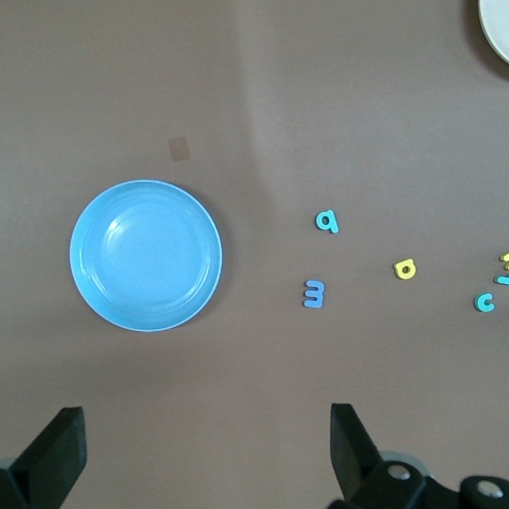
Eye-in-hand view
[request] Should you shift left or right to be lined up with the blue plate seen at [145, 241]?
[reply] left
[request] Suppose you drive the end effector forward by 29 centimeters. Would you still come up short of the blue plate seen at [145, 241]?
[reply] yes
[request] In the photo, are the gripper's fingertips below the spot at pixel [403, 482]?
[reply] no
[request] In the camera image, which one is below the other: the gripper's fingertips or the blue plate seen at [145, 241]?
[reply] the gripper's fingertips
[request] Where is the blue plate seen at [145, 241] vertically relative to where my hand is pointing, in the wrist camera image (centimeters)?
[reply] up: 4.7 centimeters
